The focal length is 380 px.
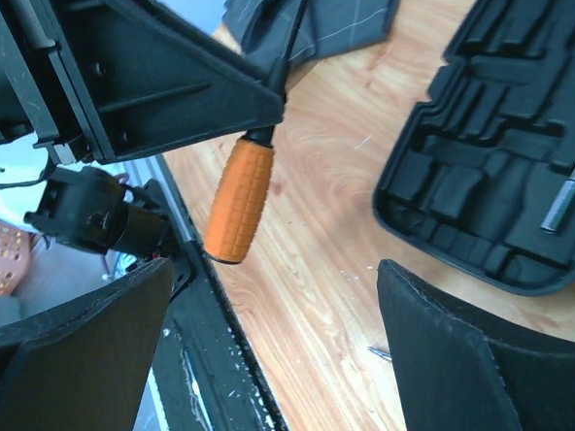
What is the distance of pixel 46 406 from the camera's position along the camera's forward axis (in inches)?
2.87

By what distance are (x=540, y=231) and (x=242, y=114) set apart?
20.1 cm

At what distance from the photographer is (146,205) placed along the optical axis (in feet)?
1.702

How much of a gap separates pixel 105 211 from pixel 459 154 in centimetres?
34.8

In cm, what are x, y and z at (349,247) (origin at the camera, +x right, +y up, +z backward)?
(5.5, -2.8, -33.5)

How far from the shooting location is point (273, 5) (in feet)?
1.470

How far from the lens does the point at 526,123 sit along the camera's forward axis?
261 mm

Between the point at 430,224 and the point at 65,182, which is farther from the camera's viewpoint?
the point at 65,182

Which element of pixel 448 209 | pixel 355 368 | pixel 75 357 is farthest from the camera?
pixel 355 368

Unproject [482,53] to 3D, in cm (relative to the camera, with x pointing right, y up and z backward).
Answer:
(15.8, 13.1, -30.3)

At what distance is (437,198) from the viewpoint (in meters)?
0.275

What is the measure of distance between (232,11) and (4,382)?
60.9 cm

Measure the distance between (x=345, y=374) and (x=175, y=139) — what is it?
226 mm

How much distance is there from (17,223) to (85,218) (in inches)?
2.42

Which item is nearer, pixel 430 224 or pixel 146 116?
pixel 146 116

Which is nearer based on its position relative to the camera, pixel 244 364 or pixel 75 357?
pixel 75 357

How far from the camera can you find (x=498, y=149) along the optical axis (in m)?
0.274

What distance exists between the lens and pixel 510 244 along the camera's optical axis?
248mm

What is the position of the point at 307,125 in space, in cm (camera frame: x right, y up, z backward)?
(2.2, 9.9, -41.6)

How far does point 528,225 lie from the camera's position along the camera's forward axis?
243 mm

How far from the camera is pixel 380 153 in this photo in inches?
13.67

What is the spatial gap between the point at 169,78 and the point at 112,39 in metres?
0.026

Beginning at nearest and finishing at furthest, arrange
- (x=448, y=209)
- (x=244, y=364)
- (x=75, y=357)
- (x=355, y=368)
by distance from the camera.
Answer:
1. (x=75, y=357)
2. (x=448, y=209)
3. (x=355, y=368)
4. (x=244, y=364)
